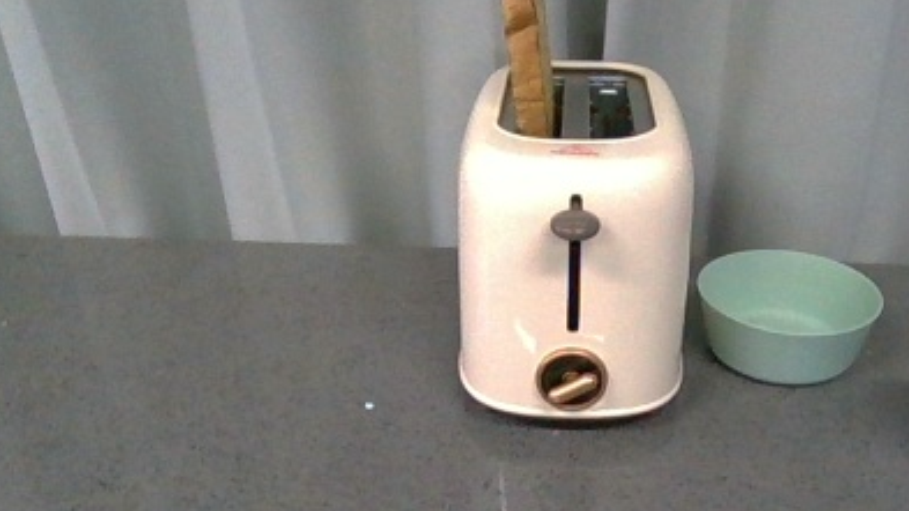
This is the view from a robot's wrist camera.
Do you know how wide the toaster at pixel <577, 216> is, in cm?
12.1 cm
